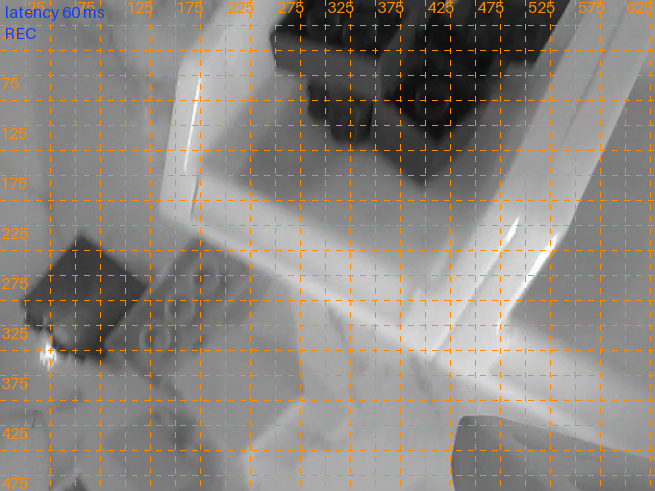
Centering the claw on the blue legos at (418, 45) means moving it 6.4 centimetres to the right and 4.9 centimetres up.
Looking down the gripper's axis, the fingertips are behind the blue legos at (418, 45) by 15.6 centimetres.
